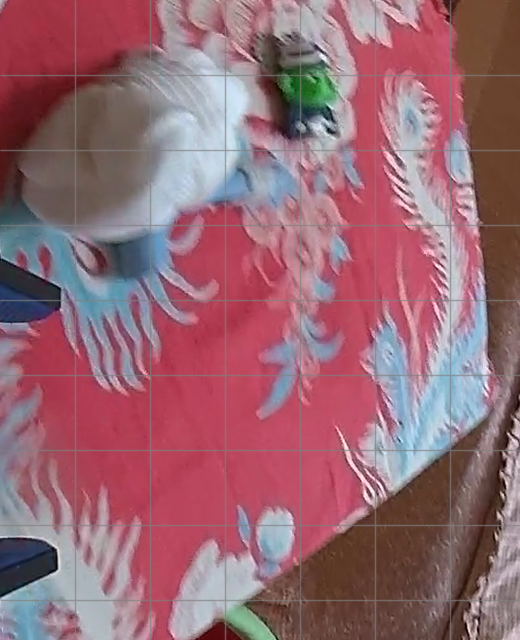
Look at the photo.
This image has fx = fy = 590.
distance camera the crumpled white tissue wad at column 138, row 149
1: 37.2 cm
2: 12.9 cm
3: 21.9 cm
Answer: 2: 12.9 cm
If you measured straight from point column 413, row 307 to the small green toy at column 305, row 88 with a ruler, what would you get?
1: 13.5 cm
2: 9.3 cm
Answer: 1: 13.5 cm
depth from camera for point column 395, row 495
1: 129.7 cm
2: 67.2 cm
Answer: 2: 67.2 cm
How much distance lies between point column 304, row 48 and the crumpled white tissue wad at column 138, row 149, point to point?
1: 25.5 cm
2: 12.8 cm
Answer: 2: 12.8 cm
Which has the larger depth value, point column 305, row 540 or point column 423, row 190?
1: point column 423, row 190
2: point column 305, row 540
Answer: 1: point column 423, row 190
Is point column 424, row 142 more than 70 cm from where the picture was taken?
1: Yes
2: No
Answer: 2: No
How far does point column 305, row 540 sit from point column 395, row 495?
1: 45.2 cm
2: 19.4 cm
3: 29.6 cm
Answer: 1: 45.2 cm
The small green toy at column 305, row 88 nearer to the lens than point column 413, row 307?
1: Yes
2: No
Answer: 1: Yes
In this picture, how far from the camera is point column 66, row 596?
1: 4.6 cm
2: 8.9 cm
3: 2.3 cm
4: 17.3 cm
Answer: 4: 17.3 cm
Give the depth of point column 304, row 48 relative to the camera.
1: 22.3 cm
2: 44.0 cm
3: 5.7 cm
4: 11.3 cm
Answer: 1: 22.3 cm
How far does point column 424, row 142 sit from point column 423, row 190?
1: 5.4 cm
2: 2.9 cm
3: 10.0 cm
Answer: 2: 2.9 cm
